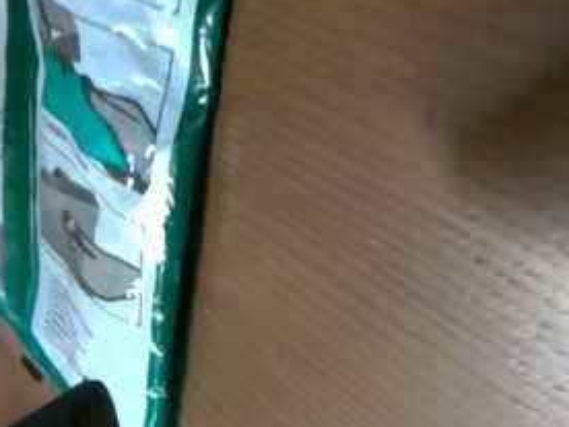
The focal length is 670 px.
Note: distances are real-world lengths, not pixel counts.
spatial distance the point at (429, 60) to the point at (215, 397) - 5.3 inches
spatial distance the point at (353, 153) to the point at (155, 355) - 4.1 inches
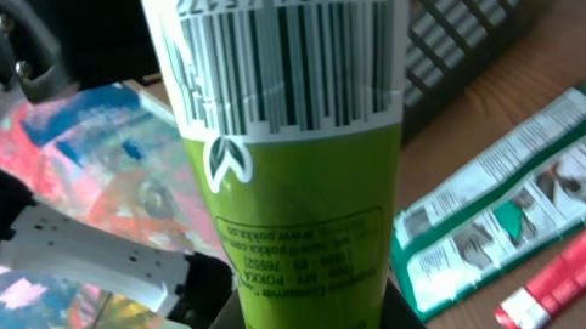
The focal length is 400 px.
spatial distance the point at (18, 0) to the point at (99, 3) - 2.1 inches
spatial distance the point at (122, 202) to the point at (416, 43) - 36.4 inches
